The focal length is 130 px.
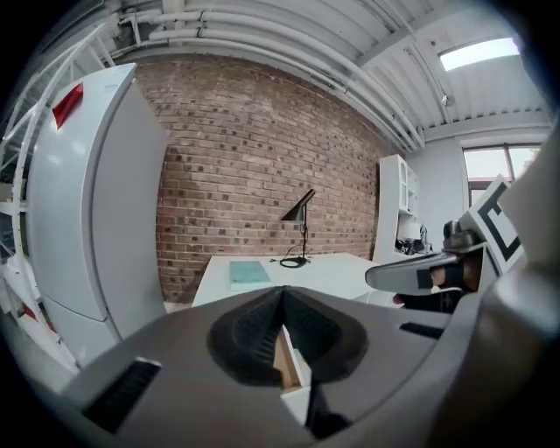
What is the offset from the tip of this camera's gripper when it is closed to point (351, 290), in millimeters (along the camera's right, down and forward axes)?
(330, 266, 442)

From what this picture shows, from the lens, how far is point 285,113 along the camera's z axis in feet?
2.964

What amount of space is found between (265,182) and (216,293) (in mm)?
739

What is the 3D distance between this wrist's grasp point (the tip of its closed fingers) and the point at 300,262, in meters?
0.769

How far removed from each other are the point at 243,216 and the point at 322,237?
0.697 m

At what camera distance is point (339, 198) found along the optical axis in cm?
118.1

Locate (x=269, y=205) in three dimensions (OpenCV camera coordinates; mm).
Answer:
(-76, -131, 930)

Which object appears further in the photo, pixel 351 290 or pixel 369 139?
pixel 369 139

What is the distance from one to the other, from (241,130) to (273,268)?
3.083 ft

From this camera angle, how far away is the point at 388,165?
1242mm

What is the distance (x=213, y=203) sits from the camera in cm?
78.4

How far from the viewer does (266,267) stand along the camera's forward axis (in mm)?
733

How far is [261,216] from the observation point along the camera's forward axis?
91.3 centimetres

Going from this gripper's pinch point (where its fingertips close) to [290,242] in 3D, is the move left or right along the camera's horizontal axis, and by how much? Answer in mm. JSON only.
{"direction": "right", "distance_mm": 72}

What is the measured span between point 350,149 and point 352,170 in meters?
0.236

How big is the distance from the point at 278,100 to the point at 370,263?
154.4 centimetres

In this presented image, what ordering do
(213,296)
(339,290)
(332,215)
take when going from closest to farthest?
1. (213,296)
2. (339,290)
3. (332,215)

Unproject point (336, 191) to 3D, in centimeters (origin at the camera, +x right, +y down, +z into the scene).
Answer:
(51.9, -30.2, 116.1)

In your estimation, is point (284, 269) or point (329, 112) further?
point (329, 112)

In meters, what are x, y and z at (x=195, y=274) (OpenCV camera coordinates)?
(-0.565, 0.338, 0.760)

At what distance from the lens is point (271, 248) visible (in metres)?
0.961

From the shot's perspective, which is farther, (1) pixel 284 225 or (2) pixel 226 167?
(1) pixel 284 225

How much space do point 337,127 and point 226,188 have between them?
4.080 ft

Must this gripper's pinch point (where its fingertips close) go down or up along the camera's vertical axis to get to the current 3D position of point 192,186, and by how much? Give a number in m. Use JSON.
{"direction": "up", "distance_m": 0.283}

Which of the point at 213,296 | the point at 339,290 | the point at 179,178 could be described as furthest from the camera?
the point at 179,178

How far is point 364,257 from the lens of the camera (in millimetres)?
1438

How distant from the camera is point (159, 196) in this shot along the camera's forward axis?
643 mm
